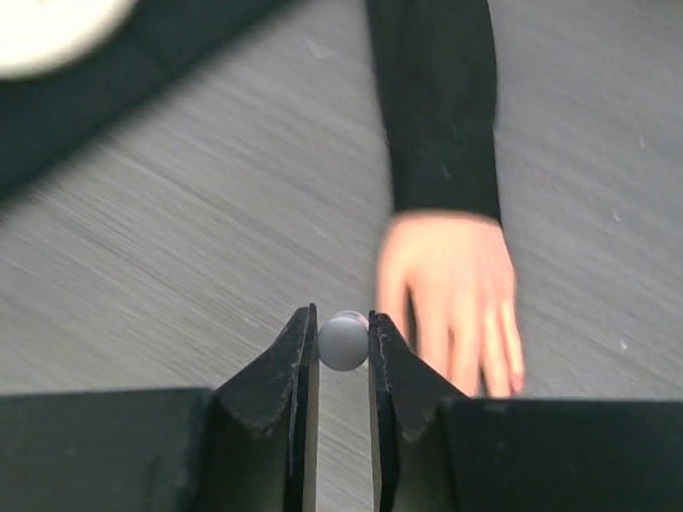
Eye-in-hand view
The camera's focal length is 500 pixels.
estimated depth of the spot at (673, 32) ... 380 millimeters
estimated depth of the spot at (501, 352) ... 301 millimeters
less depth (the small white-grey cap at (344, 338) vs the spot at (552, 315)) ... the small white-grey cap at (344, 338)
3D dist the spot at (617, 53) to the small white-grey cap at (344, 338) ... 368 millimeters
